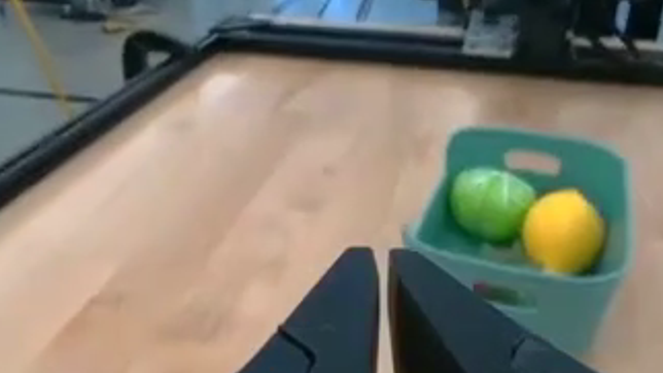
The green ball has a width of 4.6 centimetres.
